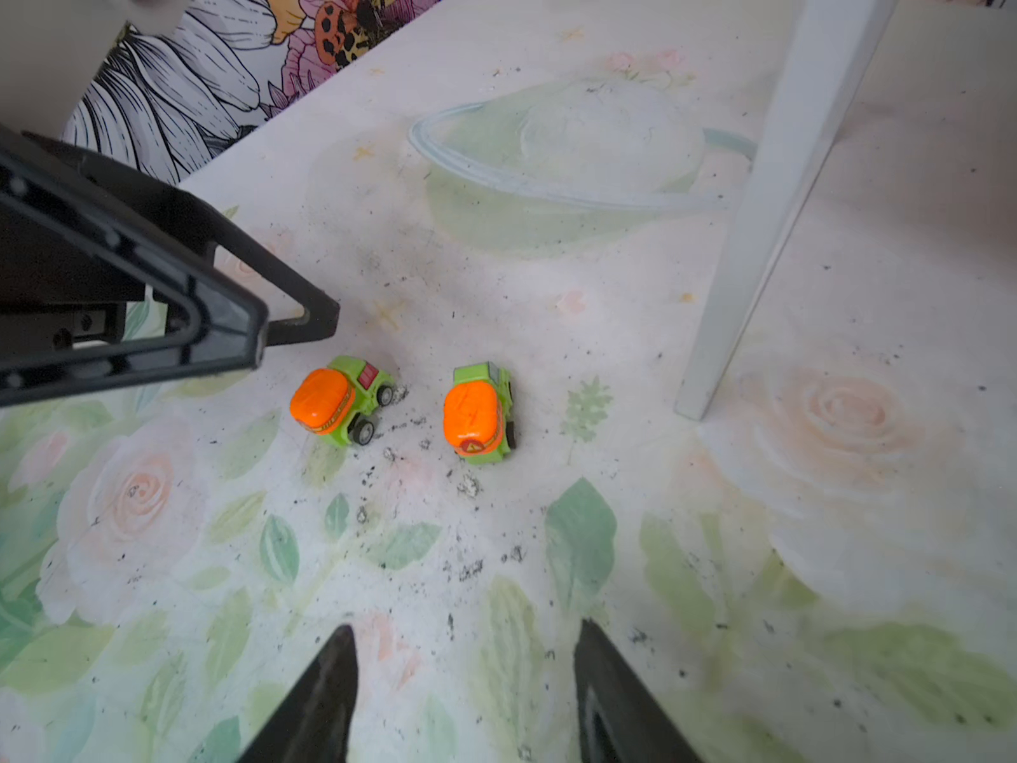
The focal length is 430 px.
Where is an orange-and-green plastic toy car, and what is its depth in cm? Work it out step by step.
Position in the image: (344, 390)
Edges: (321, 436), (365, 361)
Size in pixels = sqrt((365 - 321)^2 + (436 - 361)^2) = 87 px
True size: about 4.2 cm
Depth = focal length * true size / size in pixels = 430 * 4.2 / 87 = 20.8 cm
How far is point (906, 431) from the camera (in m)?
0.178
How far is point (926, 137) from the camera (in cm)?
24.7
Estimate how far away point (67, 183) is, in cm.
8.4
